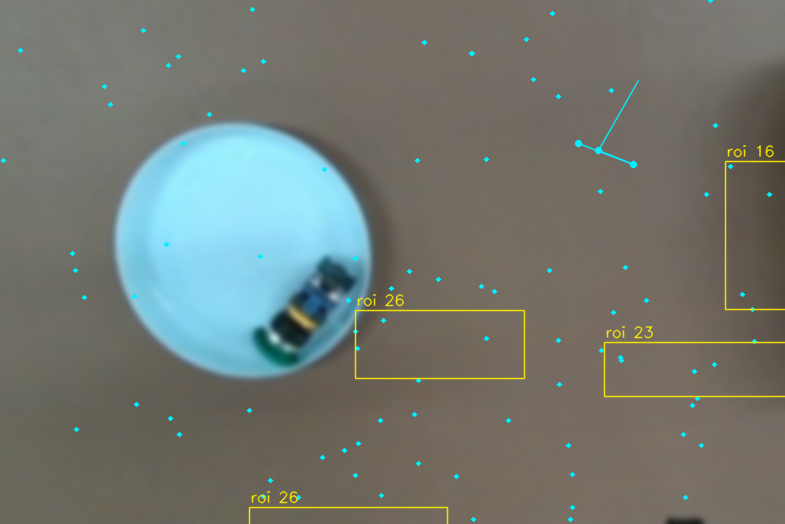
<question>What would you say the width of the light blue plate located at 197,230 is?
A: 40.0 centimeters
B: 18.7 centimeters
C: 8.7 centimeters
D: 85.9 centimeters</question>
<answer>B: 18.7 centimeters</answer>
